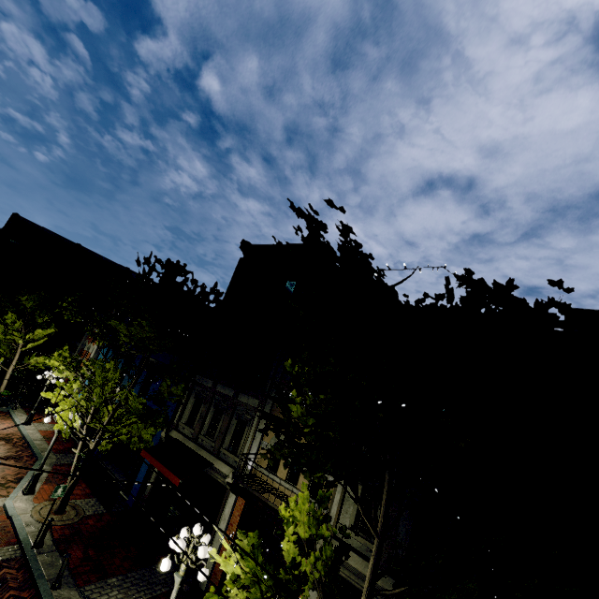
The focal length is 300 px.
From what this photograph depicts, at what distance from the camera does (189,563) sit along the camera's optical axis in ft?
23.7

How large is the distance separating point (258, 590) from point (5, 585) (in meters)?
9.18

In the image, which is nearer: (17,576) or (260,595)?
(260,595)

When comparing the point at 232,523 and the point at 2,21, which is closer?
the point at 232,523

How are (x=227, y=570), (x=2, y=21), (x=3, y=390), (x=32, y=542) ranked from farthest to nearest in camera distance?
(x=2, y=21) → (x=3, y=390) → (x=32, y=542) → (x=227, y=570)

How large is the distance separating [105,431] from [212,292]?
25.6 feet

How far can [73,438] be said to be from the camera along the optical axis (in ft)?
63.2

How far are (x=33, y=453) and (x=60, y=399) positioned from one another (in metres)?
7.42

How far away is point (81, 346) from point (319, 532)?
1011 inches

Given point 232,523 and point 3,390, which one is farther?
point 3,390

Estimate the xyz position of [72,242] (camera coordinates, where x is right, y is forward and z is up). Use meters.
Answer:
(-22.34, 29.48, 5.57)

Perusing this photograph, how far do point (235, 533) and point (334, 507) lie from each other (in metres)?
4.30

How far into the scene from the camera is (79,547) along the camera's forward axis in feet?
34.9

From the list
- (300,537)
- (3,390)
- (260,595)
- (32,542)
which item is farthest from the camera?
(3,390)

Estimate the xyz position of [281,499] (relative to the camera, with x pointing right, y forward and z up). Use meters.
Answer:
(-0.62, 10.25, -6.84)

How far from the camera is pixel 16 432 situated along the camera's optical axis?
17859 millimetres

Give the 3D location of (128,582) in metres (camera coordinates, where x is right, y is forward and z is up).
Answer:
(-5.62, 9.86, -9.32)

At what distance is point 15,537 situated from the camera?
10.3 m

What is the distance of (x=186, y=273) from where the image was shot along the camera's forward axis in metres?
13.0

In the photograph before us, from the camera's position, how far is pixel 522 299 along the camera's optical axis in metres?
2.79

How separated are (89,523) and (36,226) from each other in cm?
2669

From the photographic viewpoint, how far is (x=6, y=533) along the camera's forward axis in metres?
10.3

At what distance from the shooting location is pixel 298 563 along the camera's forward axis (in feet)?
17.1
